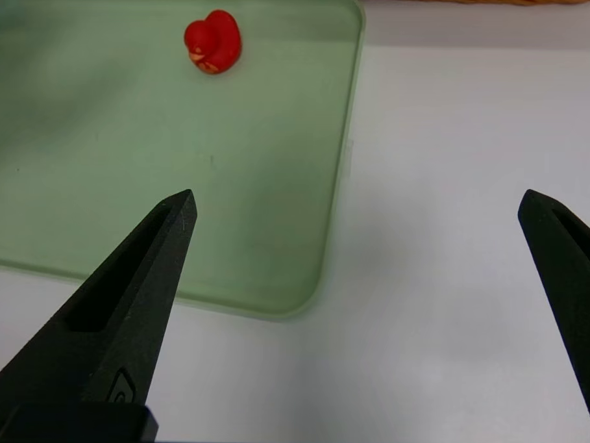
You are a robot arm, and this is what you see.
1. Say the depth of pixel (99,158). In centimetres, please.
37.0 centimetres
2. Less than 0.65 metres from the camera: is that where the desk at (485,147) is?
yes
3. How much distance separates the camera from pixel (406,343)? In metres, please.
0.279 metres
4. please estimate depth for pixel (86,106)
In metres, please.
0.388 metres
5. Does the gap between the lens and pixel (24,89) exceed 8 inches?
yes
